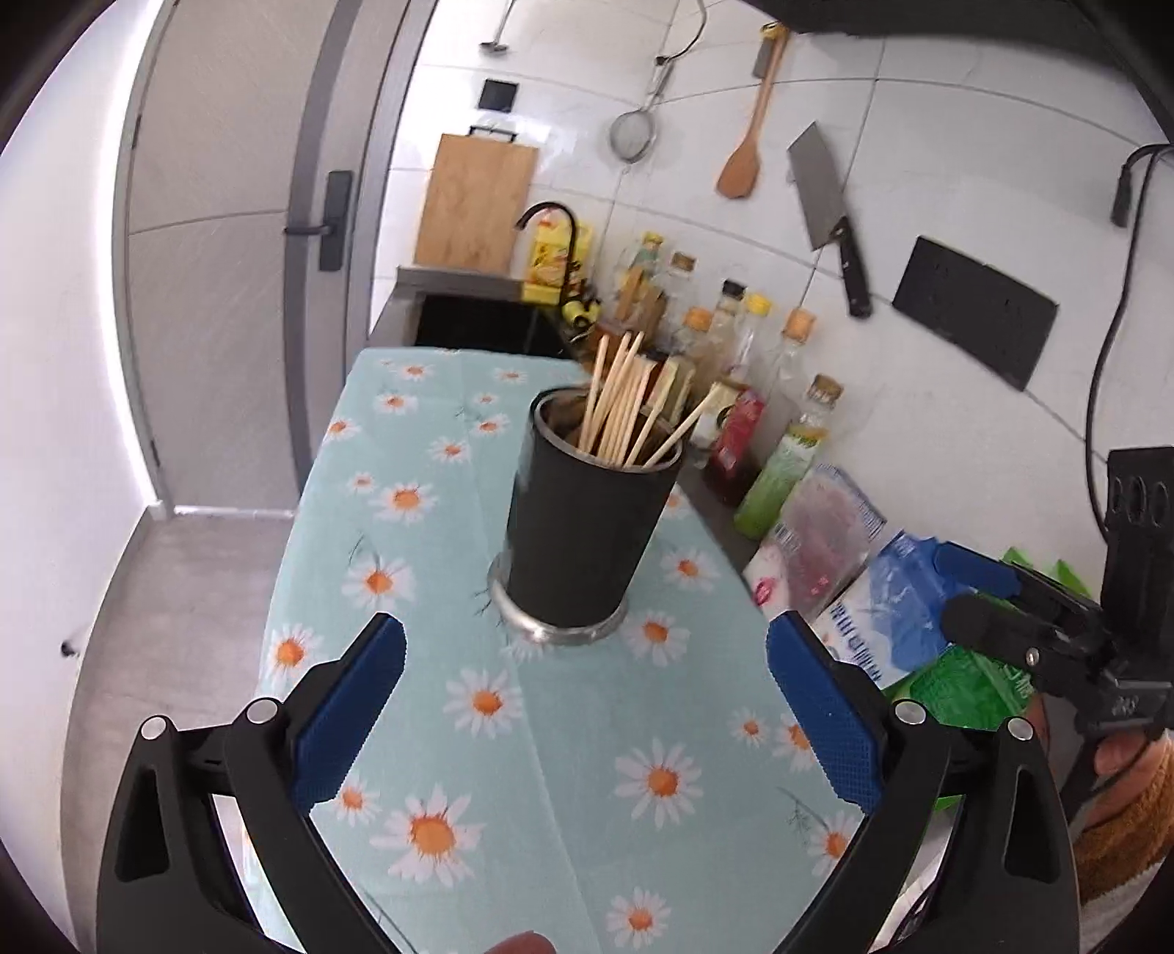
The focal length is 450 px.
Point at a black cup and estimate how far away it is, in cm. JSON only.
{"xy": [585, 518], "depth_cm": 27.6}
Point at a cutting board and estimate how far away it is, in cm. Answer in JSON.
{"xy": [478, 187], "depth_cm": 92.9}
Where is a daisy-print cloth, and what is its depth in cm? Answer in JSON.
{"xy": [633, 789], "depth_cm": 25.5}
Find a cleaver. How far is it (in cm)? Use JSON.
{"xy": [813, 166], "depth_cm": 42.2}
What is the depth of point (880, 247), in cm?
36.9
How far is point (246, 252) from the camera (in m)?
0.84
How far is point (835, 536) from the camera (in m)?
0.35
